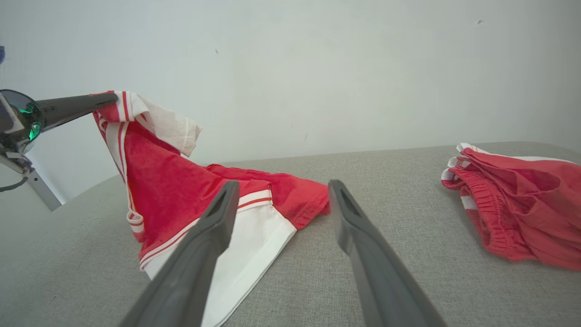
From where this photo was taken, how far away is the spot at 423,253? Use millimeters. 208
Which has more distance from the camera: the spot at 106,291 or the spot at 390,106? spot at 390,106
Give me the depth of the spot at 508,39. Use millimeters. 416
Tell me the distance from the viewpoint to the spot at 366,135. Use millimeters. 558
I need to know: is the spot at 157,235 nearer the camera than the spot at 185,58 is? yep
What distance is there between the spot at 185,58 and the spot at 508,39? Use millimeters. 700
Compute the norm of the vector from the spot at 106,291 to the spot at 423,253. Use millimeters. 333
